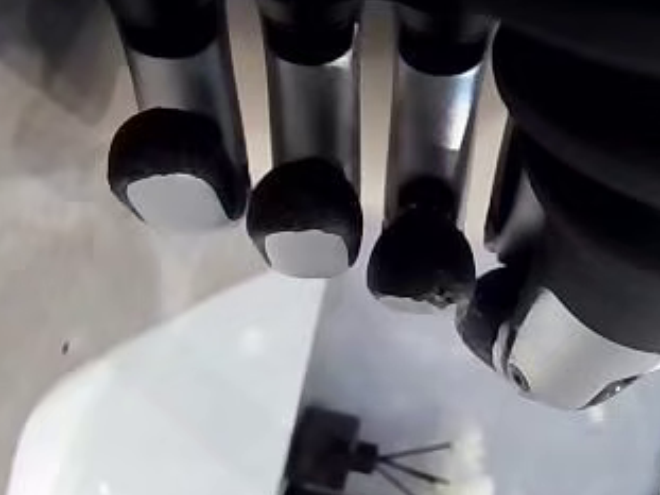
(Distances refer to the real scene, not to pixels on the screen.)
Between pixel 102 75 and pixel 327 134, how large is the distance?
43 mm

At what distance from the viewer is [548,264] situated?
8.3 centimetres

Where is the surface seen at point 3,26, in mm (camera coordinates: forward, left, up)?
(99, 46, 30)

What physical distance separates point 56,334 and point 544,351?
3.60 inches

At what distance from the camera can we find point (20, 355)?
0.388 feet

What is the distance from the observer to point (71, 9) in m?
0.112

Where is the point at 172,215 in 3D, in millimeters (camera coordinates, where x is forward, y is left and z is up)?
(108, 25, 5)

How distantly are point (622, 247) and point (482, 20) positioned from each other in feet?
0.165

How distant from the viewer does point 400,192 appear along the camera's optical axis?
123 millimetres

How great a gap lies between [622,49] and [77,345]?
0.383ft

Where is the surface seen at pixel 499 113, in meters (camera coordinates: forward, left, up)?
(0.116, -0.030, 0.024)

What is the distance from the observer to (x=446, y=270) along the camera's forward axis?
10.5 cm

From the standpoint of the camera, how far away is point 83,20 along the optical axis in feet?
0.381

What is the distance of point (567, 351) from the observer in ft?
0.301

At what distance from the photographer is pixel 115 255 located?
14.3 cm

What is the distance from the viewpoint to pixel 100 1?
0.389 feet

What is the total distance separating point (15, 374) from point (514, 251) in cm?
9.0
